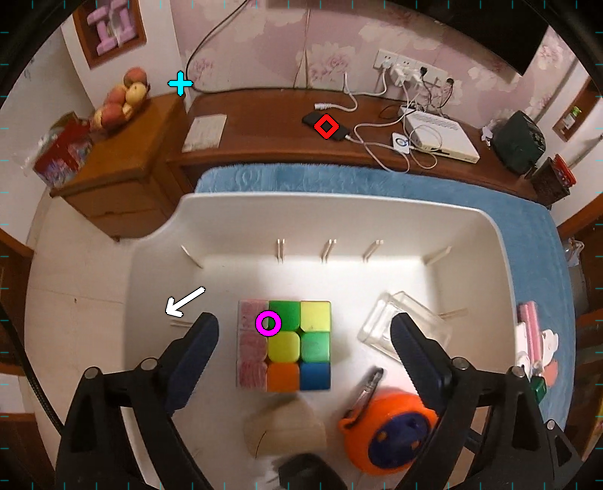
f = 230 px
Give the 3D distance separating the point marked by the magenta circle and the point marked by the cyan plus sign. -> ~90.4 centimeters
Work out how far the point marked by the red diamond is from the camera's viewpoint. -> ~66.4 centimeters
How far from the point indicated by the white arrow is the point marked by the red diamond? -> ~71.2 centimeters
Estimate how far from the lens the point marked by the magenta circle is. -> ~12.0 centimeters
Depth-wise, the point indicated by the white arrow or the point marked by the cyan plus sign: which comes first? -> the point indicated by the white arrow
